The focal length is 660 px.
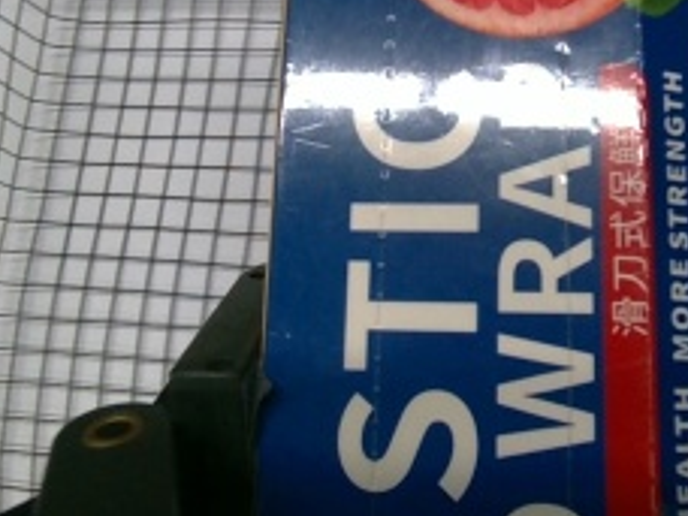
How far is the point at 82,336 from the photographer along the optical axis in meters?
0.276

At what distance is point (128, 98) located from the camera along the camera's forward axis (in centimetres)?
29.0

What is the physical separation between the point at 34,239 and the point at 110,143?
50 mm

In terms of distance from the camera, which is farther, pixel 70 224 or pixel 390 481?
pixel 70 224

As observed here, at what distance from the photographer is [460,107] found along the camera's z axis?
76 mm

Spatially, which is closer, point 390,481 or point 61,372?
point 390,481

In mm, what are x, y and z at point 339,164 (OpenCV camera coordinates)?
(0, -11, 78)

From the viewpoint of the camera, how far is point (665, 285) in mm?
70

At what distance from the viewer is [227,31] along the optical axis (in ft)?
0.935

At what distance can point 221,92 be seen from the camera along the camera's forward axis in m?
0.281

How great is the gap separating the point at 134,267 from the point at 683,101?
23.9 centimetres

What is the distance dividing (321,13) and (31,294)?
0.243 metres

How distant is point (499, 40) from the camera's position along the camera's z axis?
7.6cm

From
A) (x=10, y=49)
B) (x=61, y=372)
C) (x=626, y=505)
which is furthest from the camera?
(x=10, y=49)

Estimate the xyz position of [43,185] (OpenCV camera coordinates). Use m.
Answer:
(-0.124, -0.030, 0.292)

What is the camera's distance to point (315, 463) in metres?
0.073

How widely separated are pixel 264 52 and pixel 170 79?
4.2cm
